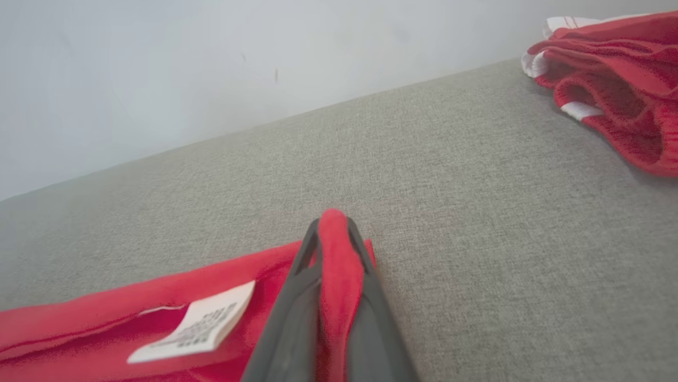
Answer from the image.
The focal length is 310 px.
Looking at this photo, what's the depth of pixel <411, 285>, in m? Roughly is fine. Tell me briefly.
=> The range from the camera to pixel <411, 285> is 0.14 metres.
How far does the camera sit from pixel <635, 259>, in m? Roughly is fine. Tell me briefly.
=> The z-distance from the camera to pixel <635, 259> is 0.12 metres.
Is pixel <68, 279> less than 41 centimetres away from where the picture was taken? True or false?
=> True
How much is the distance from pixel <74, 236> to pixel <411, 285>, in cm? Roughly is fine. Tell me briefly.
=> Straight-line distance, pixel <74, 236> to pixel <411, 285>: 29 centimetres.
